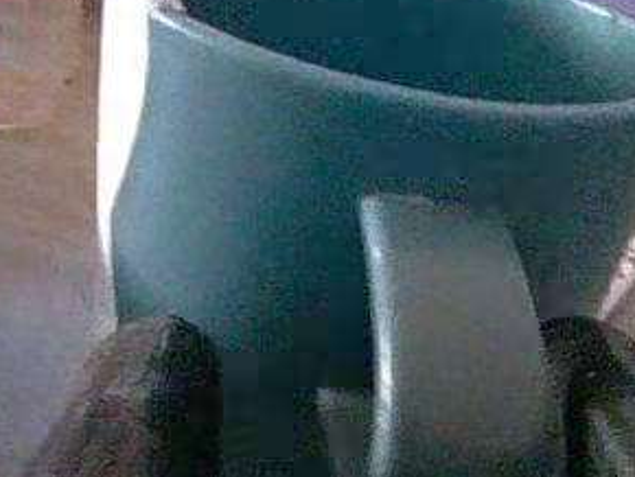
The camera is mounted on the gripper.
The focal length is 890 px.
**How far back from the lens is point (222, 92) (cm)? Number only.**
9.3

**Work out whether point (244, 202) or point (393, 353) is the more distant one.**
point (244, 202)

**does point (309, 246) exceed 20 cm in distance from the camera
(yes/no)**
No.

